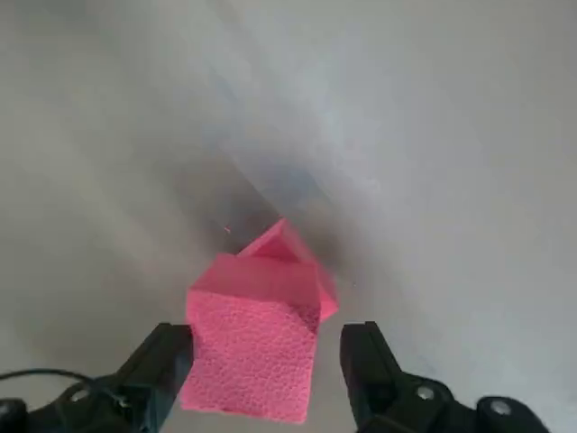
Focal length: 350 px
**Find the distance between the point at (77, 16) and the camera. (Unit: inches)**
approximately 9.7 inches

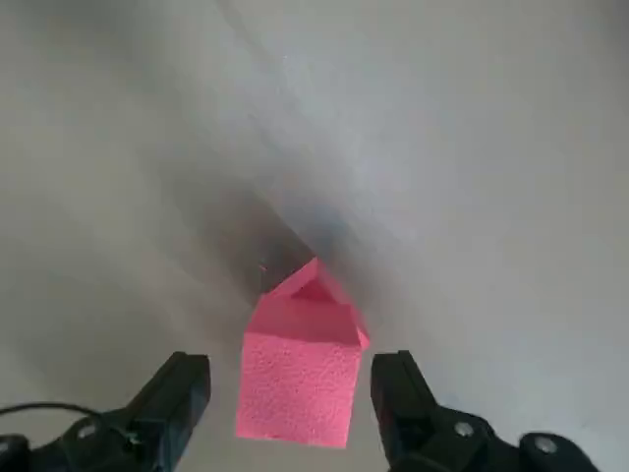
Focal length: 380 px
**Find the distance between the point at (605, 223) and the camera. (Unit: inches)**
approximately 11.9 inches

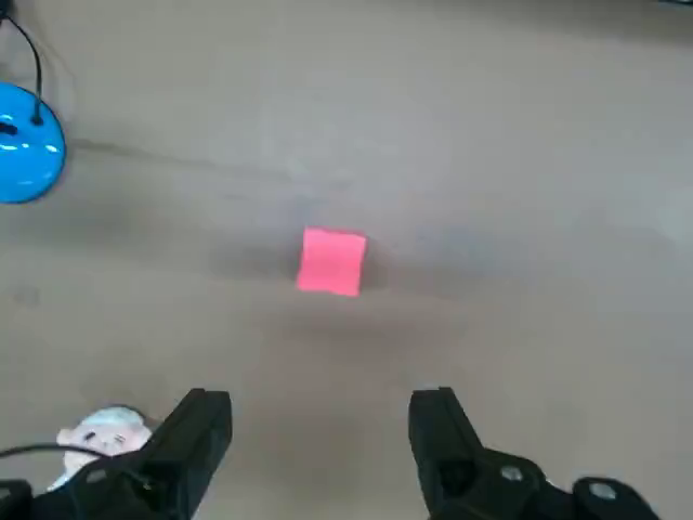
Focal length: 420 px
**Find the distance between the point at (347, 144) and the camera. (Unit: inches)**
approximately 20.2 inches

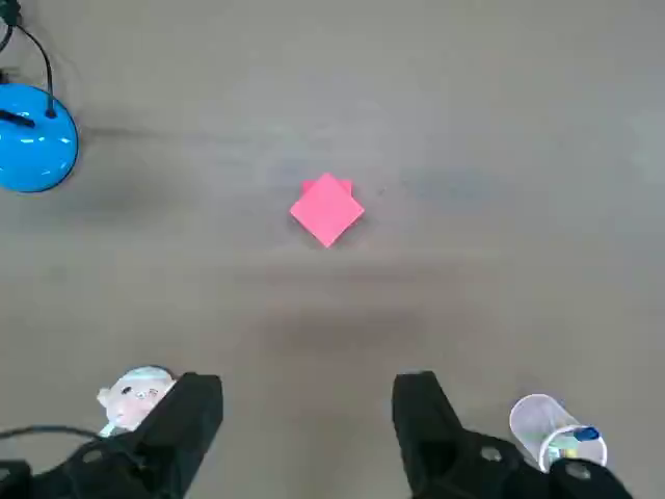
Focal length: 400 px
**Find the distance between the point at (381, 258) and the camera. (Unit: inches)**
approximately 22.6 inches

